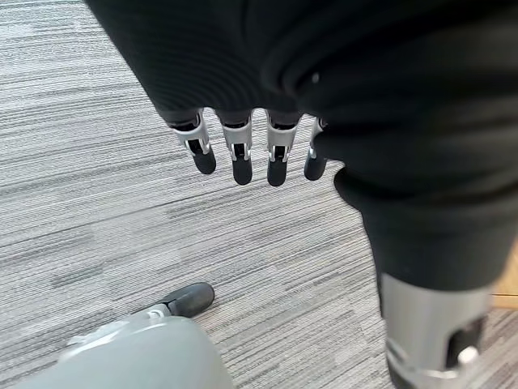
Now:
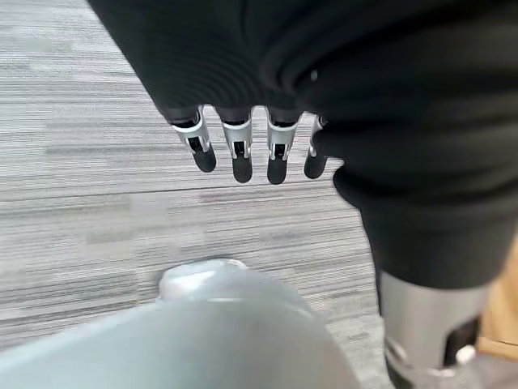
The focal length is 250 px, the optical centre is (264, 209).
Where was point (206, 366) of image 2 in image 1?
out of view
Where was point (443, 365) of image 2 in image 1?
on the gripper
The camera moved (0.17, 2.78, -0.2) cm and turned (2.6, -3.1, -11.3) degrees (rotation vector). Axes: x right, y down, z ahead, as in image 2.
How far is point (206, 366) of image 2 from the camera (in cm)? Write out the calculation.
Same point in image 1: out of view, so can't triangulate
Depth by eye ~ 19.9 cm
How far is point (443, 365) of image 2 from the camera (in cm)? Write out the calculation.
Same point in image 1: it moves with the camera, so can't triangulate
Depth by eye ~ 6.8 cm
